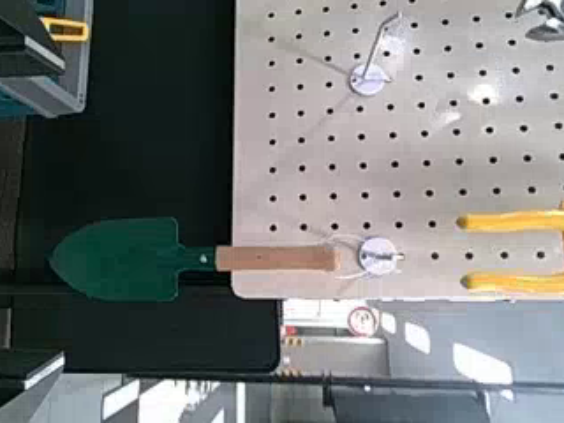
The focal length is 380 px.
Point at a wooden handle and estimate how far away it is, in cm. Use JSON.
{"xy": [318, 258], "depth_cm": 26.8}
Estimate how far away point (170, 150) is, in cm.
42.3
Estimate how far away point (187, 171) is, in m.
0.415
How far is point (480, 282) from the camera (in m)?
0.248
